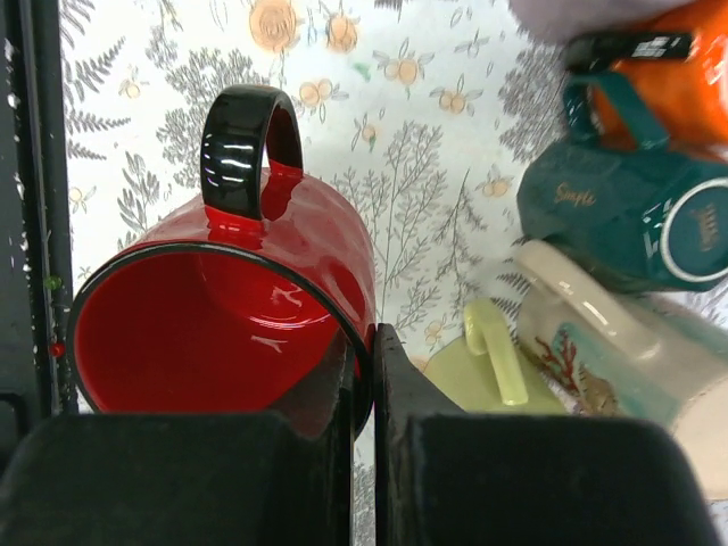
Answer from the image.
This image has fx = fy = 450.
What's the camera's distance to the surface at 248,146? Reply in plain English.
About 4.1 in from the camera.
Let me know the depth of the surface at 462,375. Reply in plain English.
Roughly 11.4 in from the viewpoint.
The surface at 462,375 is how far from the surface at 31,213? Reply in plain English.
About 11.4 in, straight-line.
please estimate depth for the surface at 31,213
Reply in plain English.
Maybe 10.7 in.
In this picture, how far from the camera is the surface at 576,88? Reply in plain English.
Around 10.1 in.
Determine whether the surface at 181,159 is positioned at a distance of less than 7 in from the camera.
No
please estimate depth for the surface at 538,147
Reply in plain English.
Approximately 11.4 in.
